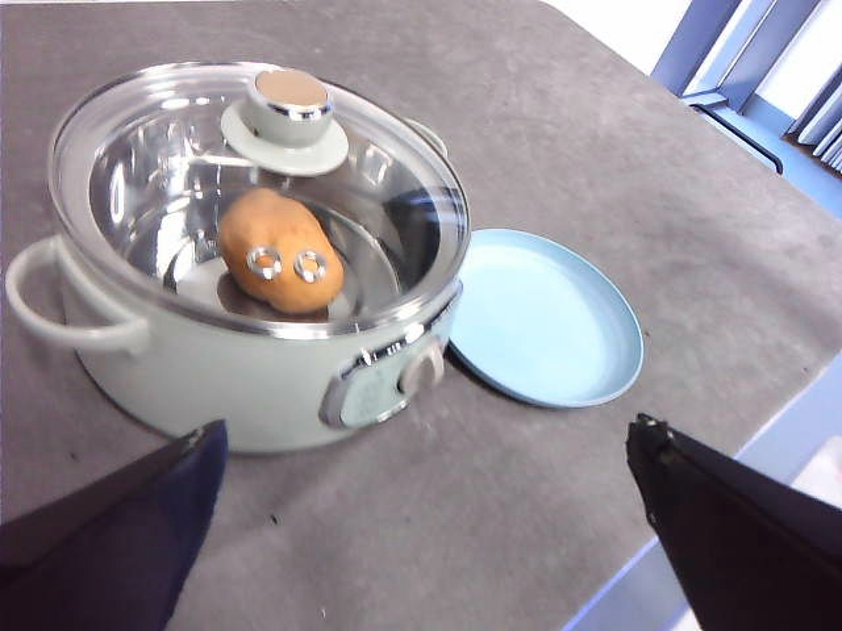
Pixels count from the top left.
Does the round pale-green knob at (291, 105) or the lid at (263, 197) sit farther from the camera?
the lid

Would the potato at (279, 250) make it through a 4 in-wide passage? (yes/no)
yes

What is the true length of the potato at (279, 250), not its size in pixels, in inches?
3.8 in

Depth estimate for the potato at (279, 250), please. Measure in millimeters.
370 mm

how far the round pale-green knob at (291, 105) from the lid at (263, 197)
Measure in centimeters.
9.5 cm

